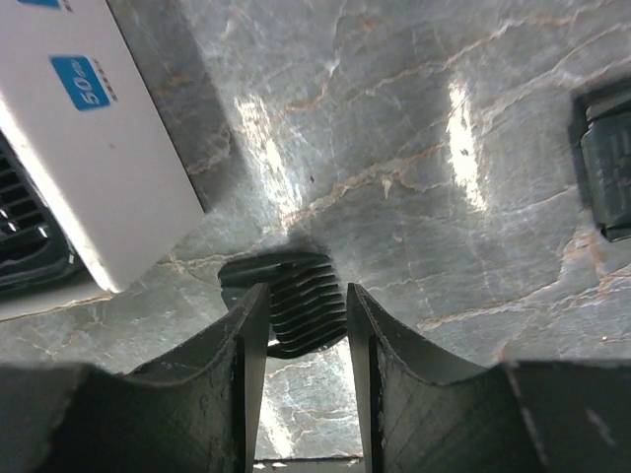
The straight-line distance between the white box at (x=109, y=168) and the black comb guard at (x=297, y=315) is 9.3 cm.
A string stretched from pixel (x=82, y=238) to pixel (x=580, y=16) would measure 15.5 cm.
Looking through the camera, the black comb guard at (x=297, y=315) is about 16.8 cm away.
The distance between the lens and pixel (x=528, y=36) is 11.5 cm.
The white box at (x=109, y=168) lies at roughly 11.8 cm from the camera.
